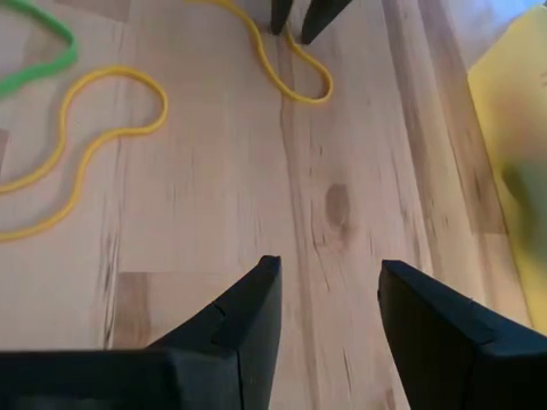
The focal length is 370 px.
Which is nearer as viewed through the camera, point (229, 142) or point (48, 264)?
point (48, 264)

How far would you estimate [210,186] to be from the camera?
180 mm

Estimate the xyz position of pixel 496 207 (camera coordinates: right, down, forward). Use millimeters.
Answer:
(171, 2, 271)

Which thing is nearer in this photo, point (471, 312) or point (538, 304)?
point (471, 312)

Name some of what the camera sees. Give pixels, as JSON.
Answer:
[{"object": "green band", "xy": [16, 79]}]

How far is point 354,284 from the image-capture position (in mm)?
195

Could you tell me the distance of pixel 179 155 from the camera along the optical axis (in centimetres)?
17.9

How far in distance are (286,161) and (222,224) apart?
0.053 metres

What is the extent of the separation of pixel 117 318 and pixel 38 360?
0.390 feet

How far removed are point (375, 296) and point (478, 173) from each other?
0.486 ft

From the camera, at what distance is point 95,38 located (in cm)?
18.2

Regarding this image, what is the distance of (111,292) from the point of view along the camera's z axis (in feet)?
0.485

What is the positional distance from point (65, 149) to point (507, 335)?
0.547 feet

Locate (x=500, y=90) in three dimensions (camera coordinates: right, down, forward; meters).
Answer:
(0.179, -0.090, 0.277)

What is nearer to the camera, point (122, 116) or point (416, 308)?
point (416, 308)

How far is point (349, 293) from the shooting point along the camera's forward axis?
0.192 m

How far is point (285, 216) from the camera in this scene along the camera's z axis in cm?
19.2

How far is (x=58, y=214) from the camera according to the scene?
14.9 cm
